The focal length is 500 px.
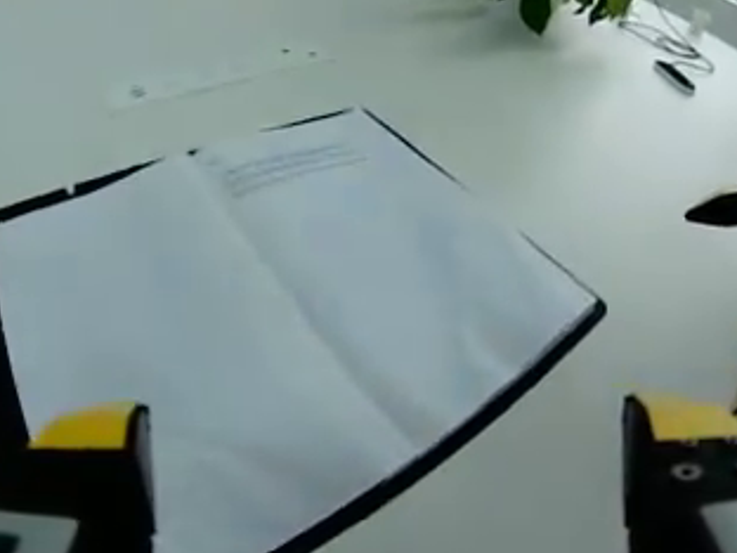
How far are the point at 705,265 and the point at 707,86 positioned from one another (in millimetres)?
713

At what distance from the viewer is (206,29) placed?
23.62 inches

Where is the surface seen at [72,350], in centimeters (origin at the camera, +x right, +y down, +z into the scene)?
(-18.1, 5.4, 26.7)

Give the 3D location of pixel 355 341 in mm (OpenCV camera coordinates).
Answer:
(-8, 40, 304)

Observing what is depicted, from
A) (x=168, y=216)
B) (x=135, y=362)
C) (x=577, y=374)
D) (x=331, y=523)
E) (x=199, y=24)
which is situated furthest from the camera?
(x=199, y=24)

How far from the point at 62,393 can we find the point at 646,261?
470 millimetres

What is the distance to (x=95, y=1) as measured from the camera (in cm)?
63.7

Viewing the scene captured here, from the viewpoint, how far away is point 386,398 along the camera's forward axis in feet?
0.921

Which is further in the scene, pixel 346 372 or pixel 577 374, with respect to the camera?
pixel 577 374

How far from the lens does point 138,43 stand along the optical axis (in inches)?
21.52

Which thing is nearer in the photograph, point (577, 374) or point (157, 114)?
point (577, 374)

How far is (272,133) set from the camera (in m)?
0.439

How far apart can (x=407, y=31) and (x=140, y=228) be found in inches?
21.43

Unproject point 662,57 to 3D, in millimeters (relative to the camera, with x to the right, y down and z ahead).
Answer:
(686, -477, 925)

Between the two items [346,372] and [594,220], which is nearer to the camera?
[346,372]

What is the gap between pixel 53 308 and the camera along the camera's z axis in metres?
0.282

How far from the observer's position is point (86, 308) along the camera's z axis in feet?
0.943

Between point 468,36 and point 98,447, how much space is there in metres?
0.810

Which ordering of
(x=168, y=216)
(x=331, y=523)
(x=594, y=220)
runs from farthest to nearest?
(x=594, y=220)
(x=168, y=216)
(x=331, y=523)

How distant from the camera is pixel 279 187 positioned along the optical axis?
387mm

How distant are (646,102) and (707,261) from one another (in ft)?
1.283

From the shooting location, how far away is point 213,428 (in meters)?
0.254

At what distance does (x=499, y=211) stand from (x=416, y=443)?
0.238 meters
